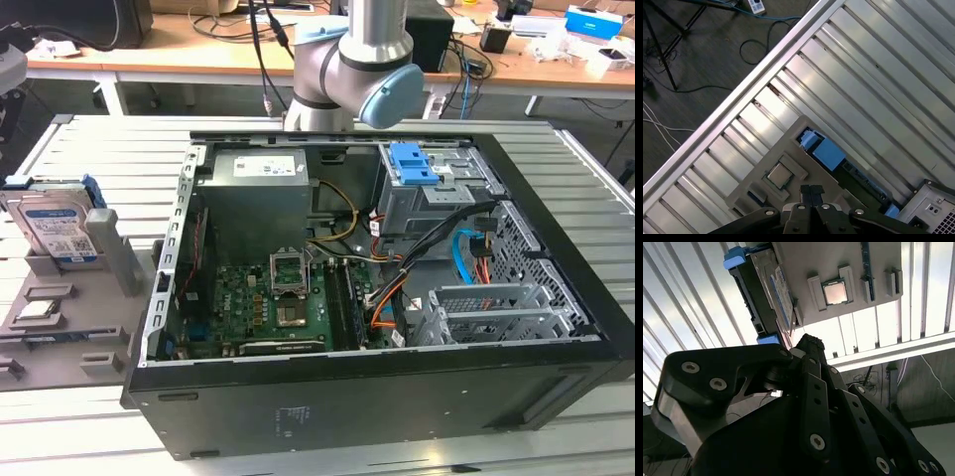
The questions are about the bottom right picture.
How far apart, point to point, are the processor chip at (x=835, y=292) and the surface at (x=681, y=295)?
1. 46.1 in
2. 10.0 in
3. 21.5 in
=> 2. 10.0 in
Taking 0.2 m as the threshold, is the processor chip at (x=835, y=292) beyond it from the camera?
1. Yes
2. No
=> 1. Yes
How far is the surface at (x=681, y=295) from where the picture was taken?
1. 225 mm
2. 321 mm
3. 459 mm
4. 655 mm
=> 2. 321 mm
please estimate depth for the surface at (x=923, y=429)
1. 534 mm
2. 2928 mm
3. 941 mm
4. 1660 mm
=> 4. 1660 mm
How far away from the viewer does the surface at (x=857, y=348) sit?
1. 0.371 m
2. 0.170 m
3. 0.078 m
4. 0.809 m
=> 1. 0.371 m
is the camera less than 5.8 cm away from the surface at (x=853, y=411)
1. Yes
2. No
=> 2. No
